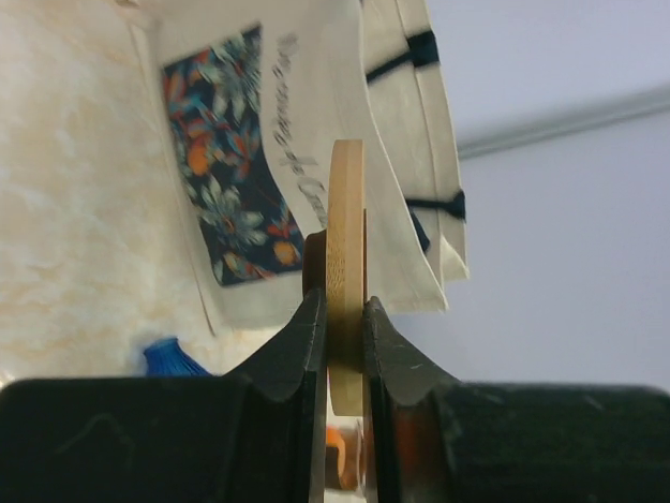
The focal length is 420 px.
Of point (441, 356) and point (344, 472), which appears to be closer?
point (344, 472)

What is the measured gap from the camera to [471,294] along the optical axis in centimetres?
85.4

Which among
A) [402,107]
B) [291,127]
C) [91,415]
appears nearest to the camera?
[91,415]

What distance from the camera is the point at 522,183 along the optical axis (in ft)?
2.808

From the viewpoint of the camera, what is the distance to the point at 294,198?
1.146 feet

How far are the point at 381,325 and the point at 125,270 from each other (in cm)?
33.7

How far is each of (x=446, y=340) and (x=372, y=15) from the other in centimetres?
63.0

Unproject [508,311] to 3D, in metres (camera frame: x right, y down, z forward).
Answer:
(0.339, 0.117, 0.809)

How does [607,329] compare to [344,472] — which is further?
[607,329]

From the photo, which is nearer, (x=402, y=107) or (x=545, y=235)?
(x=402, y=107)

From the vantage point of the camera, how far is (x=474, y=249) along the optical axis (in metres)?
0.873

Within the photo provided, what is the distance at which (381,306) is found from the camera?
5.04 inches

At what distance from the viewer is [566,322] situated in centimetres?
75.4

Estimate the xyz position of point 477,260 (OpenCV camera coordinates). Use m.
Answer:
(0.297, 0.018, 0.865)

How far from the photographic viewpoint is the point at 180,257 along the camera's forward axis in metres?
0.435

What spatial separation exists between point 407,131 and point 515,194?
0.481 m

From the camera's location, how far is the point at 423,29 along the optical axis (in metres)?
0.423

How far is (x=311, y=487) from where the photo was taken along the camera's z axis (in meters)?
0.080

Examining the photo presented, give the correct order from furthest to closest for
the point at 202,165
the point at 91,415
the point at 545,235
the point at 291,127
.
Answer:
the point at 545,235 → the point at 202,165 → the point at 291,127 → the point at 91,415

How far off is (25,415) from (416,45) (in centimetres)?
46.9

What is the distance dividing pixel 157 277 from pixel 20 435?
0.403 m

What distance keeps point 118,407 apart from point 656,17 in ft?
2.724

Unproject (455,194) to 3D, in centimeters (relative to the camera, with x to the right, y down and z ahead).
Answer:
(12.8, -6.1, 44.5)
